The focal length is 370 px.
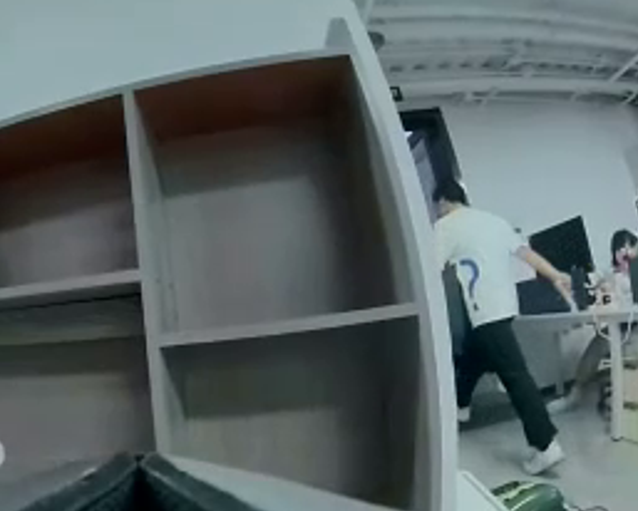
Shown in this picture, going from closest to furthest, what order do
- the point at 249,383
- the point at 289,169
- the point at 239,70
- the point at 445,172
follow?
the point at 239,70
the point at 249,383
the point at 289,169
the point at 445,172

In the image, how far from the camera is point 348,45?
42.1 cm

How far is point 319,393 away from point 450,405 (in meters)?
0.17

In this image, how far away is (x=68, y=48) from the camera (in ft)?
1.65

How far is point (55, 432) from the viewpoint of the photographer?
383 millimetres

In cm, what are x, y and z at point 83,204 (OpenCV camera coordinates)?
(-31.7, -7.7, 44.7)

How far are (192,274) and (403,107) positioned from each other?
3.58m

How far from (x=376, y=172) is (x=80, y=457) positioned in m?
0.51

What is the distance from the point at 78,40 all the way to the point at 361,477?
0.80 m

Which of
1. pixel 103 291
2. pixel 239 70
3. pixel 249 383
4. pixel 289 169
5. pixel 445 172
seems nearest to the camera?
pixel 103 291

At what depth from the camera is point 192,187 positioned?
48.1 cm

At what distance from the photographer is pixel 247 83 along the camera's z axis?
1.375 ft

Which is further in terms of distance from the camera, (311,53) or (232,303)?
(232,303)

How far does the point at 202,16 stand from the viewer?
1.824ft

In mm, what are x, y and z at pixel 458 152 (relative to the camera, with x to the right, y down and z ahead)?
(1306, -919, 3679)

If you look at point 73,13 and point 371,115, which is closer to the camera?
point 371,115

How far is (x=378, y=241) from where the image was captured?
441mm

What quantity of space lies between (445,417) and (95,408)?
1.466 feet

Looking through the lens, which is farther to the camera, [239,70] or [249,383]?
[249,383]

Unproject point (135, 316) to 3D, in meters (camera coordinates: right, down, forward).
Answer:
(-0.222, 0.077, 0.426)

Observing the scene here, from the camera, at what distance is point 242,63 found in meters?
0.40

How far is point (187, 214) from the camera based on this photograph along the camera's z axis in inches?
18.60

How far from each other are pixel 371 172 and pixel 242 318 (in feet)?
0.74
